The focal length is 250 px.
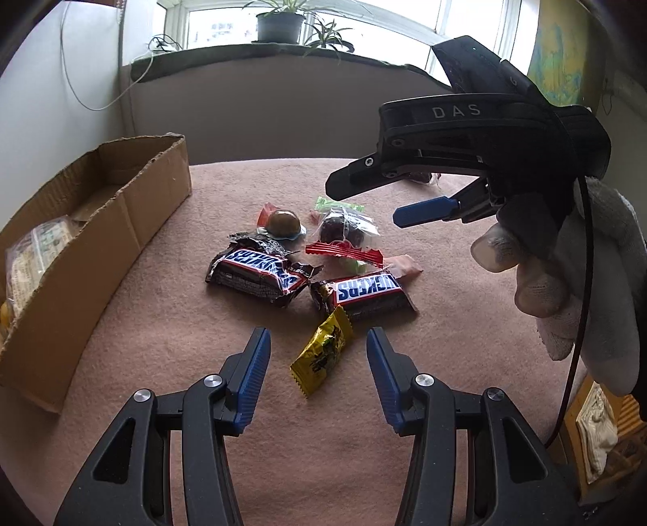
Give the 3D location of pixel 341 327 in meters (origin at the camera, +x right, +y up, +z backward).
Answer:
(0.013, -0.033, -0.138)

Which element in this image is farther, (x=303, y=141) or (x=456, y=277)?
(x=303, y=141)

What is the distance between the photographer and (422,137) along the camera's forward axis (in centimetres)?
8.8

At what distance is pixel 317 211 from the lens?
23.7 centimetres

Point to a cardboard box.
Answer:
(101, 226)

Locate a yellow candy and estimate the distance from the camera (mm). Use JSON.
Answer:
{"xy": [323, 350], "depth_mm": 125}

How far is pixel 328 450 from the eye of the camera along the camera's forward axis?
4.04 inches

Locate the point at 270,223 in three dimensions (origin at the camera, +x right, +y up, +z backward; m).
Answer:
(-0.040, 0.038, -0.203)

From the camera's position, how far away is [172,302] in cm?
14.9

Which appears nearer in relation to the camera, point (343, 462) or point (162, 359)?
point (343, 462)

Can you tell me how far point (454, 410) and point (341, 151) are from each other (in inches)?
33.26

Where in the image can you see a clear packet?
(36, 251)

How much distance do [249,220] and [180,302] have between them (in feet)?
0.327

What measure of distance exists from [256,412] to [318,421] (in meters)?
0.033

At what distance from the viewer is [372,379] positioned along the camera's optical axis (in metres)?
0.133

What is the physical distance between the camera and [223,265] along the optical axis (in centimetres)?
15.9

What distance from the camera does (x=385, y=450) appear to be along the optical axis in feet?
0.342

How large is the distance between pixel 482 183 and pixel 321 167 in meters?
0.215

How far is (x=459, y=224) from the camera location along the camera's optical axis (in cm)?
27.4

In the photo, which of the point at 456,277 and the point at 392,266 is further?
the point at 456,277
